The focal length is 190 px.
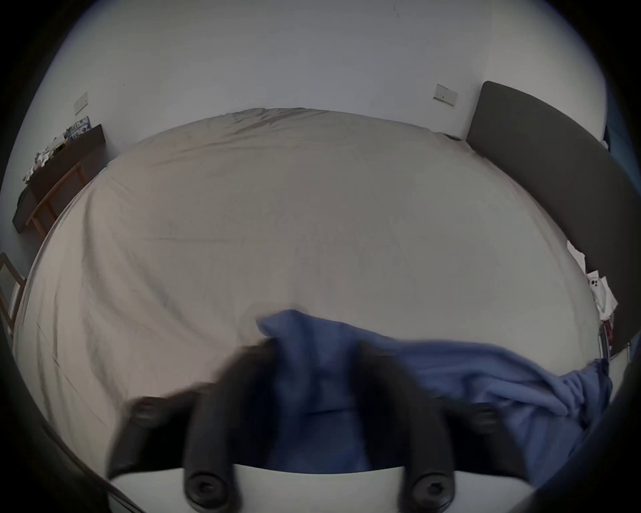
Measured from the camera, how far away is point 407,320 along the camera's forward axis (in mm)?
130

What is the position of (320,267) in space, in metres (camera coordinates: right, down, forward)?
(-0.001, 0.008, 0.156)

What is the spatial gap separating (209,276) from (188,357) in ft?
0.222

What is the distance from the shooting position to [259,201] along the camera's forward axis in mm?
207

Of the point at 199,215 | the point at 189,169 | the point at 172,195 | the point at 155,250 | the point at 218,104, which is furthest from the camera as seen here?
the point at 218,104

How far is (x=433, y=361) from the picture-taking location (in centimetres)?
11.1

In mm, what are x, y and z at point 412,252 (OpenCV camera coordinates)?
(90, -5, 175)

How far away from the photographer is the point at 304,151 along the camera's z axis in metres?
0.321

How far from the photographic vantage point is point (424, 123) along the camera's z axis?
0.809m

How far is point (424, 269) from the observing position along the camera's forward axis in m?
0.163

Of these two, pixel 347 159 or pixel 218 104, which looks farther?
pixel 218 104

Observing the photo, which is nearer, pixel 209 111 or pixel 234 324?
pixel 234 324

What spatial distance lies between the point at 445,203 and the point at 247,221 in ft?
0.939

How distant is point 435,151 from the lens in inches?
18.84

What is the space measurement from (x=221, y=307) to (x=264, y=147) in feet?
1.093

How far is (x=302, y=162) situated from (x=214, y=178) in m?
0.141

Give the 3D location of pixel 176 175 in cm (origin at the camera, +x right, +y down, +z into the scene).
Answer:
(-25.9, -14.8, 25.5)

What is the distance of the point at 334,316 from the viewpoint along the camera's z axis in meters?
0.129

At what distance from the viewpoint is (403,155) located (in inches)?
14.76

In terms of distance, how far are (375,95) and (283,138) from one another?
28.32 inches

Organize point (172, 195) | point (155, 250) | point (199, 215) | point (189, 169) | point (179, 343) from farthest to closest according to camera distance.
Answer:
point (189, 169) → point (172, 195) → point (199, 215) → point (155, 250) → point (179, 343)

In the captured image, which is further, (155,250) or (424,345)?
(155,250)

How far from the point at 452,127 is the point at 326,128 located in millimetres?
982
